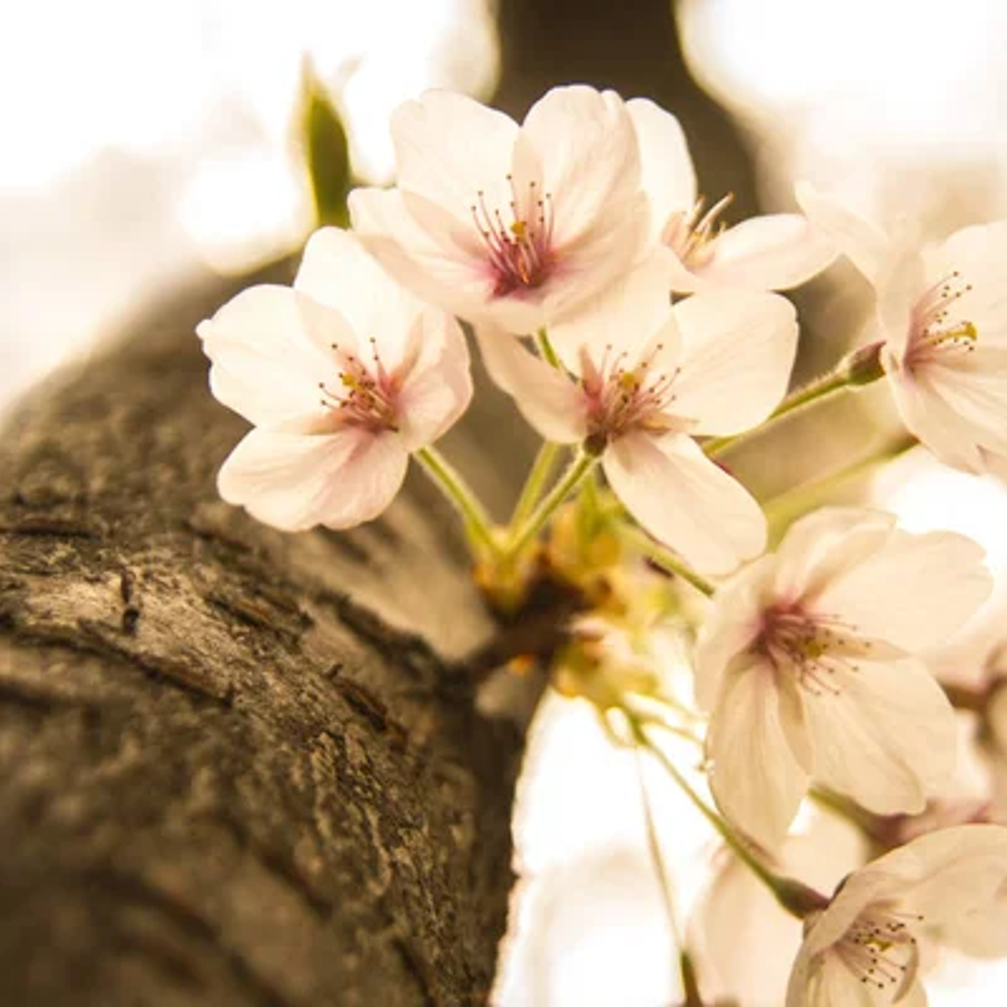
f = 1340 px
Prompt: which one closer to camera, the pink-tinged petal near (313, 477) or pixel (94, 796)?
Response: Pixel (94, 796).

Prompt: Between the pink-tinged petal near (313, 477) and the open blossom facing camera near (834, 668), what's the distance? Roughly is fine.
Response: 6 cm.

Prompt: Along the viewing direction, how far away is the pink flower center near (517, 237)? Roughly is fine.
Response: 14 cm.

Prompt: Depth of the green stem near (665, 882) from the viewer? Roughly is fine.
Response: 16 cm.

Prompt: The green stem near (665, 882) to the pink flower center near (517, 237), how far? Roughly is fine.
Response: 8 cm.

